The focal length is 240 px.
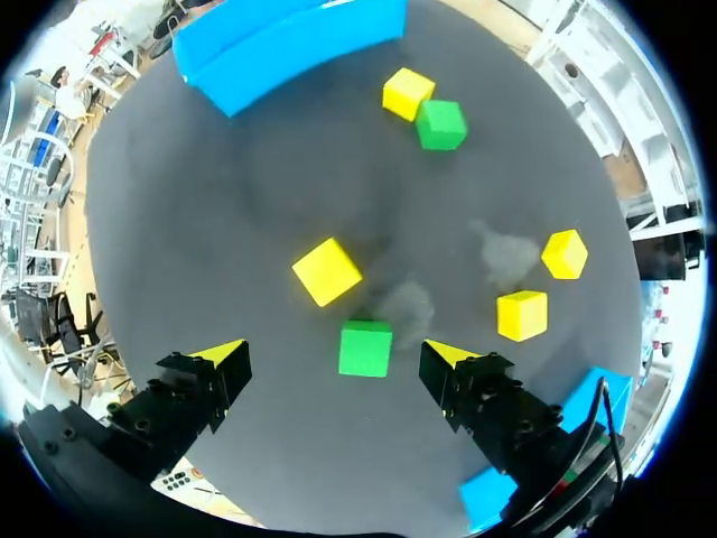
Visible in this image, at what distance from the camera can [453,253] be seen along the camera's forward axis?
6.17 inches

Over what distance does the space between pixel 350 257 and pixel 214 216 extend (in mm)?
120

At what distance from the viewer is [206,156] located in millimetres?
182

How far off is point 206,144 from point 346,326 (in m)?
0.210

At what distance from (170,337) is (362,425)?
19.6 cm

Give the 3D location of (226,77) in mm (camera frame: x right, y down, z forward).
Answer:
(-97, -152, 134)

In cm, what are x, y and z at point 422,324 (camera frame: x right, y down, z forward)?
(5.6, 4.5, 15.7)

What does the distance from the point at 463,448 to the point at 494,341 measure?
0.112 metres

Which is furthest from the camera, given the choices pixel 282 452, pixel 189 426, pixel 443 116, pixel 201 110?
pixel 201 110

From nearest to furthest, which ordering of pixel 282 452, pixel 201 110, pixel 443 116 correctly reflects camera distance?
pixel 443 116 < pixel 282 452 < pixel 201 110

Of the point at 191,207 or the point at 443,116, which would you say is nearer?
the point at 443,116

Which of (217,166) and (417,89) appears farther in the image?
(217,166)

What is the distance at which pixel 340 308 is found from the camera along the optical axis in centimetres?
16.4

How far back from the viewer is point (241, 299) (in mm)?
172

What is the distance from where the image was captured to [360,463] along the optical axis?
0.512 feet

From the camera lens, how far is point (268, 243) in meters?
0.172

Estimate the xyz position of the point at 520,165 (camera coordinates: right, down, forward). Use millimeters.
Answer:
(154, -84, 152)

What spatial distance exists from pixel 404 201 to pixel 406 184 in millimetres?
13

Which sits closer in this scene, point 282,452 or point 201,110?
point 282,452

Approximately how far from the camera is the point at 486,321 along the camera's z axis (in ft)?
0.497

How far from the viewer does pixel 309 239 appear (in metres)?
0.169

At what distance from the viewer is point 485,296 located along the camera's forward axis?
0.152 meters

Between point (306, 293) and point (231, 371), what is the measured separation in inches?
3.45
